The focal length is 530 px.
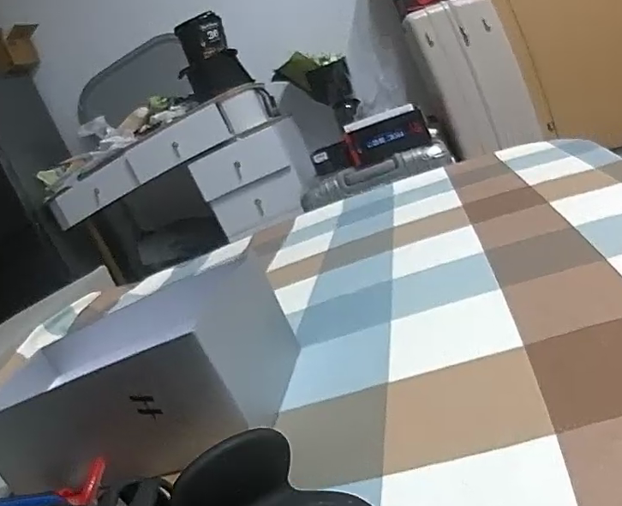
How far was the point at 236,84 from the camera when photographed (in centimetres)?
182.3

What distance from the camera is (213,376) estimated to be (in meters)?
0.211

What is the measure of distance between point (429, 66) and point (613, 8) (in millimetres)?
1047

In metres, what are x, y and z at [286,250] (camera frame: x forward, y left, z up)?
(0.544, 0.025, 0.002)

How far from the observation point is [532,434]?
0.536 ft

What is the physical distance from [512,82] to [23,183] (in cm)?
184.6

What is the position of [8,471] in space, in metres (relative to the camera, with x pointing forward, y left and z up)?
(0.257, 0.181, -0.118)

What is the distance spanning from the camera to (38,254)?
2002mm

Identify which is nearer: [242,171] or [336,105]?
[242,171]

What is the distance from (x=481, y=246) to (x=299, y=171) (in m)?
1.550

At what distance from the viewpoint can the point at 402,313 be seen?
29.5 cm

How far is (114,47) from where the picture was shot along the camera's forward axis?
2.169 metres

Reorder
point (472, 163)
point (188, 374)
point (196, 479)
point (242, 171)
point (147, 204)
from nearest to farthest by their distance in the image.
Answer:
point (196, 479) < point (188, 374) < point (472, 163) < point (242, 171) < point (147, 204)

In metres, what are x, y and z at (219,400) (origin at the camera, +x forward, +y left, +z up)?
(0.214, 0.039, -0.061)

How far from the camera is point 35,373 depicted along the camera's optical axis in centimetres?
32.5

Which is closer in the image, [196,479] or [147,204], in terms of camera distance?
[196,479]

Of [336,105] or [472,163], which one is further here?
[336,105]

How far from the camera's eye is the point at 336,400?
0.237 metres

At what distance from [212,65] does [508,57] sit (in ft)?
3.190

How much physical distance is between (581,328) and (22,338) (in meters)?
0.630

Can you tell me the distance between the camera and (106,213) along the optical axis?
7.436ft

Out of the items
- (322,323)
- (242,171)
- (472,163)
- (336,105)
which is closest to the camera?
(322,323)

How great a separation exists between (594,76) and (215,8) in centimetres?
157.6
